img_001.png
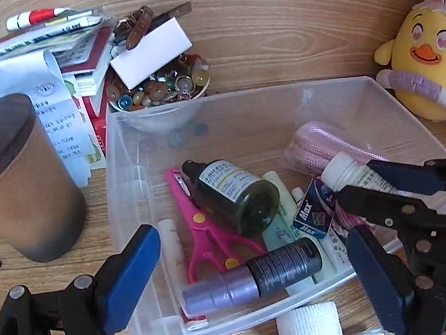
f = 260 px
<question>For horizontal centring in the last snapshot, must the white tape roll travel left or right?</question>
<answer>left</answer>
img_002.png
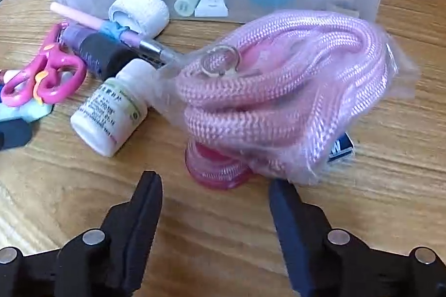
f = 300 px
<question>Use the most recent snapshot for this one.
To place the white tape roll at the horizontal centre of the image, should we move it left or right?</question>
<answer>right</answer>
